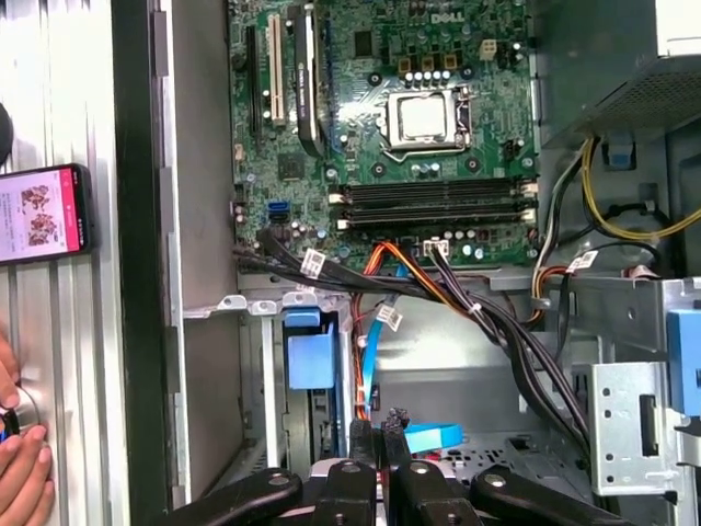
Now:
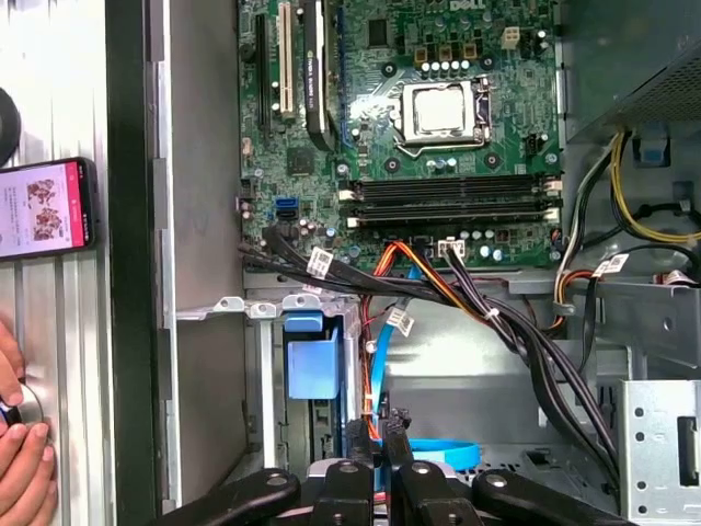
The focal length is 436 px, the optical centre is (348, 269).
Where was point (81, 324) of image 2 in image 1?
[77, 327]
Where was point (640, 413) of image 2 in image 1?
[607, 393]
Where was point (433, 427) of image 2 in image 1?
[421, 417]
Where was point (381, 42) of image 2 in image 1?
[367, 52]
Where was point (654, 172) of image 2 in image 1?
[622, 175]
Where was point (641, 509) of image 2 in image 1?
[609, 478]
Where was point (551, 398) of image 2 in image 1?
[530, 386]
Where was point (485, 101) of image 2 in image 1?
[466, 109]
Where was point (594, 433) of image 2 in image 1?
[570, 417]
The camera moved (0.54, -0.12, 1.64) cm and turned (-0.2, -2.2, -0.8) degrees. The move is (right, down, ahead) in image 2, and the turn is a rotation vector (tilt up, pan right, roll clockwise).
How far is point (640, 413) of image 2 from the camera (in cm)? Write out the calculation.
Match in image 1: (607, 393)
Lens distortion: small
Corrected for the turn = (607, 393) rotated by (0.2, 2.2, 0.8) degrees = (628, 398)
Parallax in y = 398 − 413 = -15 px
Pixels from centre = 398 − 269 = 129 px
Depth = (focal length × move down − pixels from centre × move ahead) ÷ parallax = (436 × (-0.12) − 129 × 1.64) ÷ (-15) = (-52.32 − 211.56) ÷ (-15) = -263.88 ÷ (-15) = 17.6 cm
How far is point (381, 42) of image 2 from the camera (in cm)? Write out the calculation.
Match in image 1: (367, 52)
Lens distortion: small
Corrected for the turn = (367, 52) rotated by (0.2, 2.2, 0.8) degrees = (387, 50)
Parallax in y = 50 − 42 = 8 px, too small to triangulate
Depth ≈ 33.6 cm
